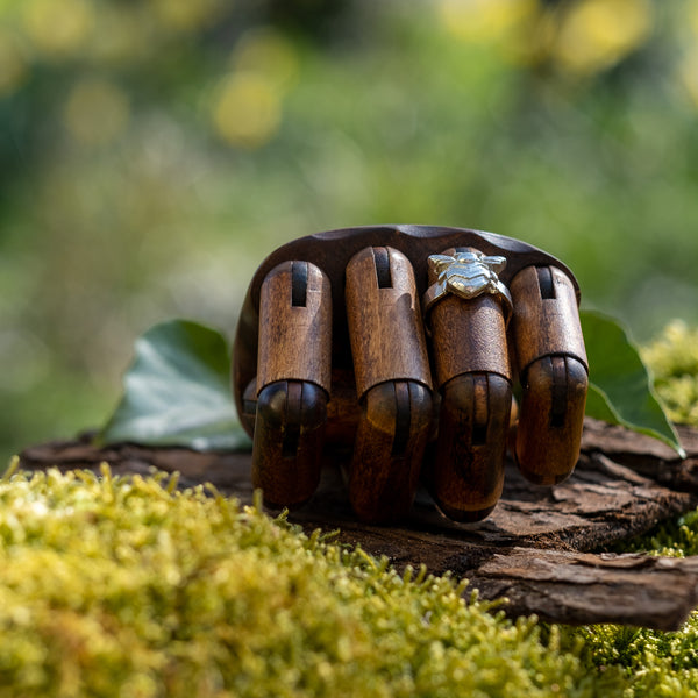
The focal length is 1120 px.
For my depth test, please say which of the green leaf seen at (178, 391) and the metal ring is the farther object. The green leaf
Quick check: width of the green leaf seen at (178, 391)? Measure in centimeters. No need to be exact. Approximately 4 cm
What's the depth to the wooden finger seen at (387, 383)? Measure in centimeters. No need to be exact. Approximately 24 cm
